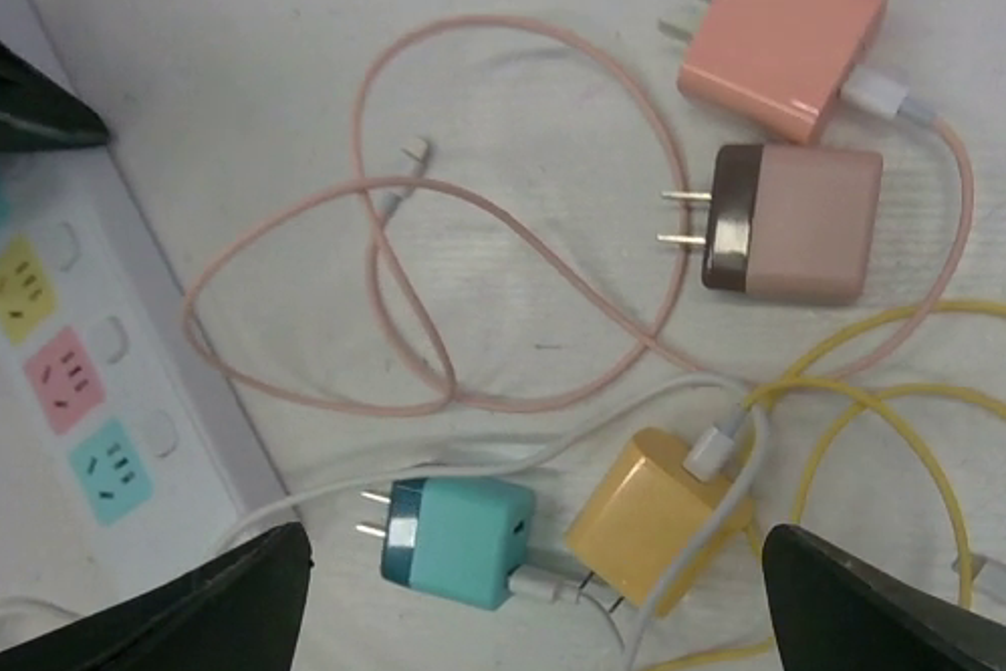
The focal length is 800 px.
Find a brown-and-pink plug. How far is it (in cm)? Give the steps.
Position in the image: (793, 220)
Opposite edges: (763, 296), (776, 145)
Size in pixels = √((776 - 763)² + (296 - 145)²) = 152 px
Physical size ≈ 4.1 cm
Distance from the camera = focal length × physical size / size in pixels = 800 × 4.1 / 152 = 21.6 cm
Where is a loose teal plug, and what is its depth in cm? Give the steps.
Position in the image: (460, 537)
Opposite edges: (387, 517), (525, 552)
Size in pixels = √((525 - 387)² + (552 - 517)²) = 142 px
Physical size ≈ 4.9 cm
Distance from the camera = focal length × physical size / size in pixels = 800 × 4.9 / 142 = 27.6 cm
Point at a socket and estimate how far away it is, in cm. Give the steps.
Position in the image: (63, 355)
Opposite edges: (46, 343), (83, 417)
Size in pixels = √((83 - 46)² + (417 - 343)²) = 83 px
Physical size ≈ 3.4 cm
Distance from the camera = focal length × physical size / size in pixels = 800 × 3.4 / 83 = 32.8 cm
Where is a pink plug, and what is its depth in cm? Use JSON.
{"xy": [783, 43], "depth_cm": 20.9}
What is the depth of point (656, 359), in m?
0.260
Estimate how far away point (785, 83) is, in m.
0.211
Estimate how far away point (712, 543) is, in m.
0.238
